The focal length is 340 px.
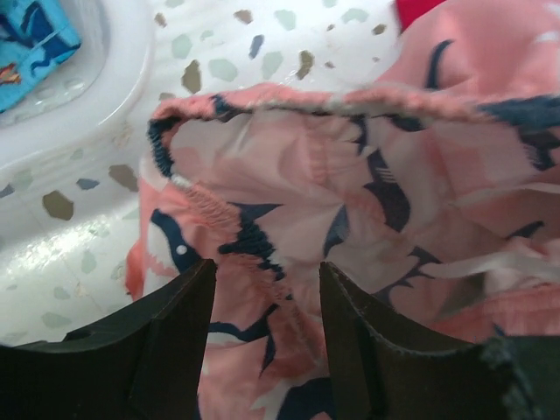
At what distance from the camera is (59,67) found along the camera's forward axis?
189mm

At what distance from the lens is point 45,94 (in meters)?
0.19

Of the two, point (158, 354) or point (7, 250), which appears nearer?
point (158, 354)

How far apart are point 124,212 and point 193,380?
13.0 centimetres

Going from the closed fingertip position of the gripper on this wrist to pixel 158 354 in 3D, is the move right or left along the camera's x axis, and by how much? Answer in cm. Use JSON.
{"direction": "left", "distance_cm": 2.1}

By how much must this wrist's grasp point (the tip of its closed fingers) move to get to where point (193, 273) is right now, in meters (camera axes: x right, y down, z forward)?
(-0.025, -0.003, -0.027)

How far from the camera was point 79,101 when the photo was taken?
106 millimetres

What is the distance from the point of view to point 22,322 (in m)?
0.20

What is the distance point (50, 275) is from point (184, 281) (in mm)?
137

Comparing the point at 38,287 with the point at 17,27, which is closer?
the point at 17,27

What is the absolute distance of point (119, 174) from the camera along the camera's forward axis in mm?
205

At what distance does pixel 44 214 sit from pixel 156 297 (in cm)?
14.6

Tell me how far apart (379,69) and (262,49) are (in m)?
0.08

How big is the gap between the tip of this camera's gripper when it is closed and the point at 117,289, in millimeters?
113

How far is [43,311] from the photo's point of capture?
0.20 m

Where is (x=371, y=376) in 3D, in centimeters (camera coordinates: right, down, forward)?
(1.6, 3.1, 6.5)

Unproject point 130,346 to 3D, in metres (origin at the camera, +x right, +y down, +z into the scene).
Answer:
(-0.030, 0.026, 0.065)

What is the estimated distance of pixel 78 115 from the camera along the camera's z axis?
0.347 ft

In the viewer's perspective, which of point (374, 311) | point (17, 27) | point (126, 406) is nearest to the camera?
point (126, 406)

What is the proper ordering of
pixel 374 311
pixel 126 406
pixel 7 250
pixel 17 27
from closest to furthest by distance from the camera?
pixel 126 406 → pixel 374 311 → pixel 17 27 → pixel 7 250

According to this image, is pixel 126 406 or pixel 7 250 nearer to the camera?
pixel 126 406

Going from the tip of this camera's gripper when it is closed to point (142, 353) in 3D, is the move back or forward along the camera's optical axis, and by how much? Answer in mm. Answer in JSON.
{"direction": "back", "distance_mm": 79}

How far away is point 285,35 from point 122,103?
0.15 metres

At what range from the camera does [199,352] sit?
0.12m

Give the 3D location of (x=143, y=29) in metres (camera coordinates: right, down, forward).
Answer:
(-0.046, -0.059, 0.109)

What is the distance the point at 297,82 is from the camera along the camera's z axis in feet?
0.74
